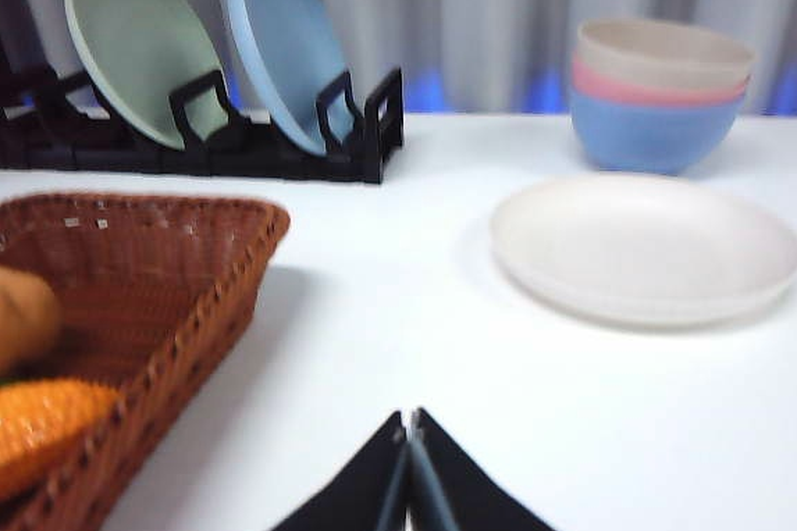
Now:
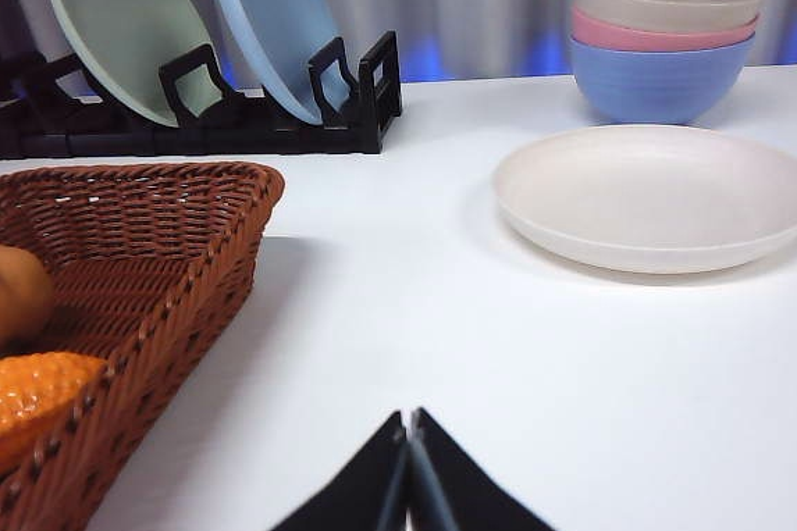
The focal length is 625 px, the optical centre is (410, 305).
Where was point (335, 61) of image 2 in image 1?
[342, 93]
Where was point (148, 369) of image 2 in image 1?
[156, 404]
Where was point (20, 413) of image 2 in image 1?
[30, 440]
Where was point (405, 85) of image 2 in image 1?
[407, 116]
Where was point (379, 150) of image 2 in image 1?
[379, 182]
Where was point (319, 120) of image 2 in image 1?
[323, 151]
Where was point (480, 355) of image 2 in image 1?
[472, 397]
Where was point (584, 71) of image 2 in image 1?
[582, 118]
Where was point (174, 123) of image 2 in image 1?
[180, 145]
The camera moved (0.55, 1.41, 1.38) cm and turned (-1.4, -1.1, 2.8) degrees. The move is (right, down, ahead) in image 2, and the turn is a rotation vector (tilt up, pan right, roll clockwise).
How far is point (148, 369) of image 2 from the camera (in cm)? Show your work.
Match in image 1: (156, 404)
Lens distortion: small
Without the rotation = (156, 404) rotated by (1.4, 1.1, -2.8) degrees = (175, 400)
Shift in y = 400 − 369 = 31 px
Pixels from centre = 400 − 305 = 95 px
Depth = (focal length × move down − pixels from centre × move ahead) ÷ shift = (625 × 1.41 − 95 × 1.38) ÷ 31 = (881.25 − 131.1) ÷ 31 = 750.15 ÷ 31 = 24.2 cm
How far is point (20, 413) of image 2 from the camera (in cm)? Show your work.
Match in image 1: (30, 440)
Lens distortion: small
Without the rotation = (30, 440) rotated by (1.4, 1.1, -2.8) degrees = (55, 440)
Shift in x = 55 − 20 = 35 px
Pixels from centre = 55 − 410 = -355 px
Depth = (focal length × move right − pixels from centre × move ahead) ÷ shift = (625 × 0.55 − (-355) × 1.38) ÷ 35 = (343.75 − (-489.9)) ÷ 35 = 833.65 ÷ 35 = 23.8 cm
